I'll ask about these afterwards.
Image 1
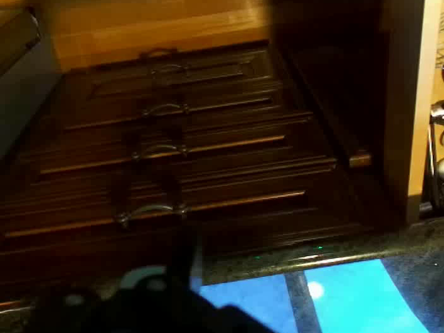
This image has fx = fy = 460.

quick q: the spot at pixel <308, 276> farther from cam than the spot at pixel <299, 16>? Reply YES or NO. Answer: NO
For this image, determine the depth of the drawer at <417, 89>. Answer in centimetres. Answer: 48.5 cm
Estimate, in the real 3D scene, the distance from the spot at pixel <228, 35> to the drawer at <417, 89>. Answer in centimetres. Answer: 80.2 cm
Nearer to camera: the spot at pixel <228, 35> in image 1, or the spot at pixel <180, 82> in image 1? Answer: The spot at pixel <180, 82> in image 1
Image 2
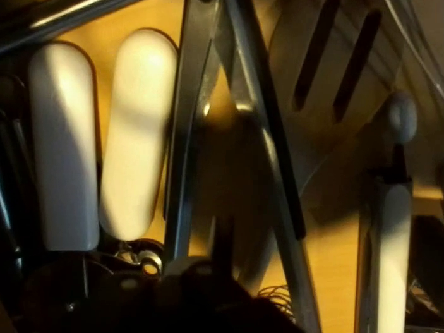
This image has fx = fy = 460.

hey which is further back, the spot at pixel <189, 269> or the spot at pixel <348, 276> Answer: The spot at pixel <348, 276>
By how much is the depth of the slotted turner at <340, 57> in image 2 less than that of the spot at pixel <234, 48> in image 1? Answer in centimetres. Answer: 101.9 cm
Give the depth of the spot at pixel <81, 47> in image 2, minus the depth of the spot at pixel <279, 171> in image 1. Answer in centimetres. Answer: -43.9 cm
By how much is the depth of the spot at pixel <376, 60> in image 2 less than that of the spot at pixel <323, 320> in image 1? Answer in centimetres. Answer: 33.4 cm
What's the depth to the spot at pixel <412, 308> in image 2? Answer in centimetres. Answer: 24.6 cm
